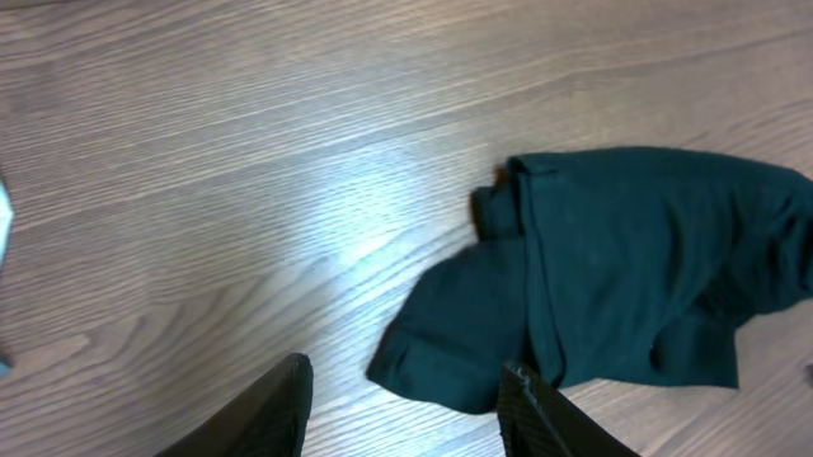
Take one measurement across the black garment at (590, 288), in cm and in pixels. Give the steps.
Physical size ~ 21.7 cm
Endpoints: (581, 152), (596, 377)
Size in pixels = sqrt((596 - 581)**2 + (377 - 152)**2) = 225 px
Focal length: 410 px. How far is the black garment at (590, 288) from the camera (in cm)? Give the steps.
Depth = focal length * physical size / size in pixels = 410 * 21.7 / 225 = 39.5 cm
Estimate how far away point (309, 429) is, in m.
0.342
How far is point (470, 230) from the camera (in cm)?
39.1
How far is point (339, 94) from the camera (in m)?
0.372
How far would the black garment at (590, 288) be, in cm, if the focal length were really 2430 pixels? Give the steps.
Depth = focal length * physical size / size in pixels = 2430 * 21.7 / 225 = 234.4 cm
